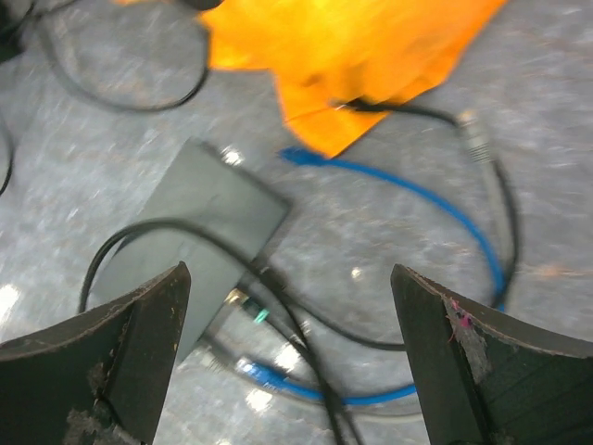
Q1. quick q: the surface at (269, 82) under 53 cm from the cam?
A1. Yep

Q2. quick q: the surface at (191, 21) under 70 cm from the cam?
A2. Yep

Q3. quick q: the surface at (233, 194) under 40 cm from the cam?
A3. Yep

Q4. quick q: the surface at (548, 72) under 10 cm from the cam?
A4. Nope

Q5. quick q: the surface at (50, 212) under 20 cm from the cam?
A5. Nope

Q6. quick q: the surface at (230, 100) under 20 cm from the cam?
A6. Nope

